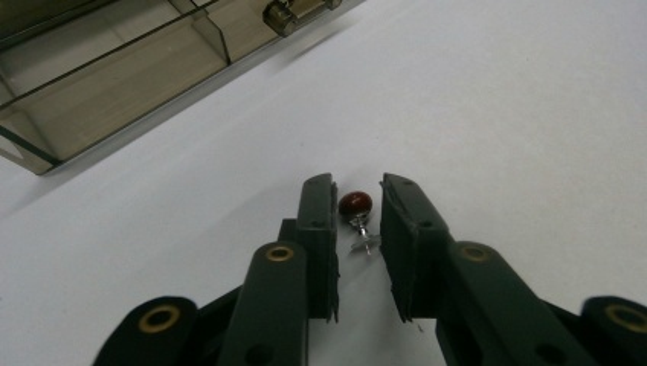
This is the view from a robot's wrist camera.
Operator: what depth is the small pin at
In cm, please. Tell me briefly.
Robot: Along the camera's viewing axis, the small pin is 11.1cm out.
